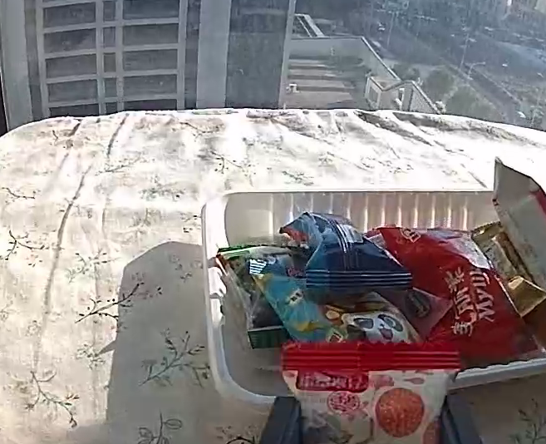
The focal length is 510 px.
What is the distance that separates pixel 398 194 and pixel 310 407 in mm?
309

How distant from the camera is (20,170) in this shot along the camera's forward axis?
474 millimetres

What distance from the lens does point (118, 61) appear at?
0.62m

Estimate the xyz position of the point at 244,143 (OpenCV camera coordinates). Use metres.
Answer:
(-0.031, -0.082, 0.533)

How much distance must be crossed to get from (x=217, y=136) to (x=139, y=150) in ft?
0.27

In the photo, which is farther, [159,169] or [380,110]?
[380,110]

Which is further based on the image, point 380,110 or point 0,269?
point 380,110

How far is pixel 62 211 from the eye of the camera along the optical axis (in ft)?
1.35

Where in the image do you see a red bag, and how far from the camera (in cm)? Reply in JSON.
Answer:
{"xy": [472, 303], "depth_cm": 27.1}

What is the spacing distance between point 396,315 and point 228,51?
46.8 centimetres

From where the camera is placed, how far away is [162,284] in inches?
13.28

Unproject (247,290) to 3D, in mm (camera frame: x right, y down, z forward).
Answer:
(-15, 39, 295)

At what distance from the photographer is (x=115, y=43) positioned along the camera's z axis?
60.3cm

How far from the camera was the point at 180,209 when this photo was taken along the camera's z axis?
41.7 cm

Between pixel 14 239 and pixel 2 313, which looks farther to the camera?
pixel 14 239

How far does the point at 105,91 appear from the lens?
63.3 cm

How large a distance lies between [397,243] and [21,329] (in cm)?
25.2

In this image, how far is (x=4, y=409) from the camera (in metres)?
0.24
